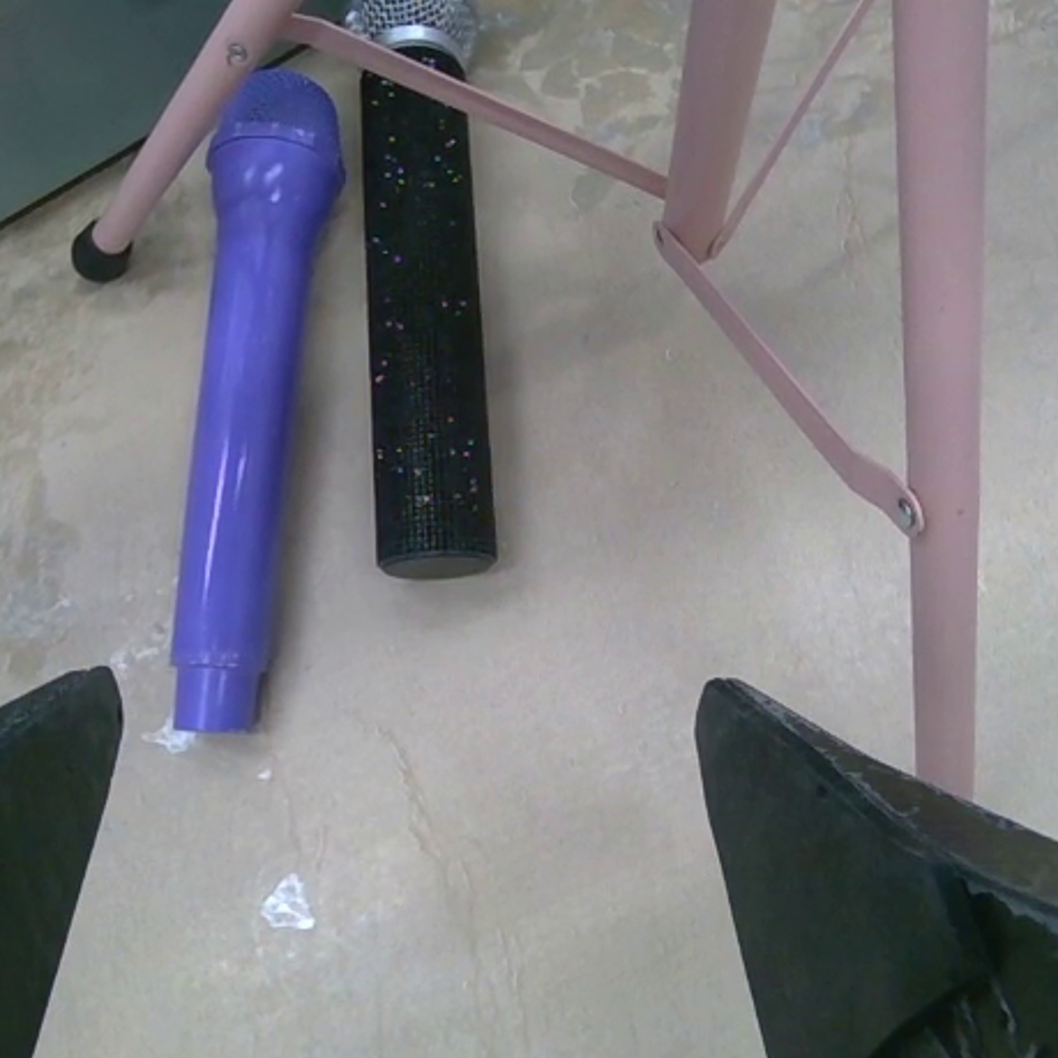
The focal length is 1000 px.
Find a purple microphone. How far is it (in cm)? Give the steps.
Location: (250, 411)
Opposite edges: (234, 730), (284, 71)
Size in pixels = √((284 − 234)² + (730 − 71)²) = 661 px
Real size ≈ 23.1 cm
Distance = focal length × real size / size in pixels = 1000 × 23.1 / 661 = 34.9 cm
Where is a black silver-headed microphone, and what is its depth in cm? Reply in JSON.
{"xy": [422, 342], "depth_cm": 32.6}
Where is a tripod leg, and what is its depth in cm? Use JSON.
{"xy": [941, 388], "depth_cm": 18.5}
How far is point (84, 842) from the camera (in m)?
0.135
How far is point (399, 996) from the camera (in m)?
0.305
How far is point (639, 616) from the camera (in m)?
0.329
